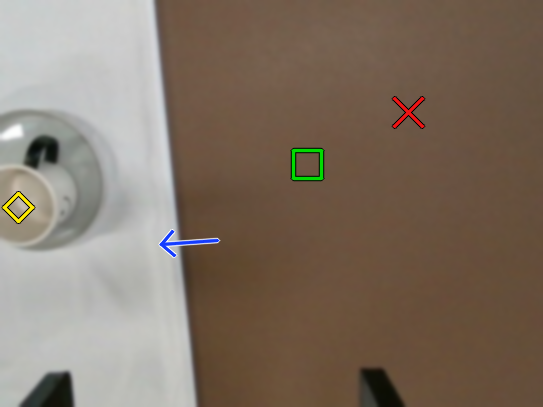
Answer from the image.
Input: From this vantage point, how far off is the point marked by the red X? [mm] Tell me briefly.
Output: The camera is 618 mm from the point marked by the red X.
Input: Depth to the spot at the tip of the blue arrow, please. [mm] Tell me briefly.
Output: Maybe 641 mm.
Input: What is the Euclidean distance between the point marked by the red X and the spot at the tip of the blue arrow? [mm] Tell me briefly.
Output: My estimate is 362 mm.
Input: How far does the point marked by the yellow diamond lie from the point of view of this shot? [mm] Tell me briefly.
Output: Roughly 565 mm from the viewpoint.
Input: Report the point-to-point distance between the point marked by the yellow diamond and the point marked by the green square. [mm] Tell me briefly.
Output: Approximately 359 mm.
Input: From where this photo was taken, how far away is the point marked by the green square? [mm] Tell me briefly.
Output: It's roughly 627 mm from the lens.
